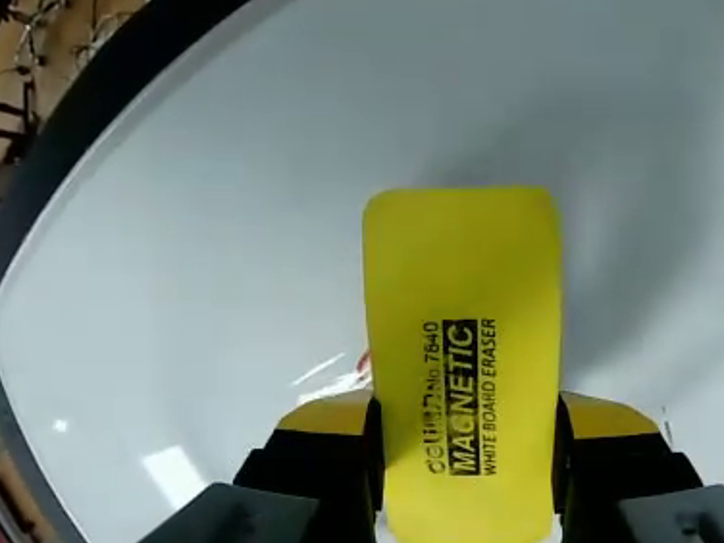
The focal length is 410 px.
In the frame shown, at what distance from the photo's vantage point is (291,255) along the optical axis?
0.150 m

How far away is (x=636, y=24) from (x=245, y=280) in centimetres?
18.1

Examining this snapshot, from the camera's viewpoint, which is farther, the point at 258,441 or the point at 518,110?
the point at 258,441

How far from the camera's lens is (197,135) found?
159 millimetres

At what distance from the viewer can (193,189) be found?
0.161 meters

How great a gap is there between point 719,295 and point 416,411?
0.386 ft

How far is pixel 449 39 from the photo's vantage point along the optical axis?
126 millimetres

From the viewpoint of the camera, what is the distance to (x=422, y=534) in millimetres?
98

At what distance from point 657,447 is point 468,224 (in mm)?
65

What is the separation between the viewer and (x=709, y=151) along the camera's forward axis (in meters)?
0.101

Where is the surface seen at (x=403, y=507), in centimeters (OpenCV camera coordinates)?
(0.7, 6.5, 9.8)

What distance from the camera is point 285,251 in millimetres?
150

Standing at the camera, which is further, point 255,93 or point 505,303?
point 255,93

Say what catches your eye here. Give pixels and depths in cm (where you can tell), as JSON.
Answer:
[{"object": "tiny red trace", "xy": [364, 361]}, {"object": "eraser", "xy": [463, 328], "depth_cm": 8.9}]

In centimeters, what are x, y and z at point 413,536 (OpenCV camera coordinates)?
(0.9, 7.6, 9.9)

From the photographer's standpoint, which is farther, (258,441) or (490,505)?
(258,441)

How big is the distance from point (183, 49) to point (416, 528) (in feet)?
0.693

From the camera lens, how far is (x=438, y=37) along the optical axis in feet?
0.417
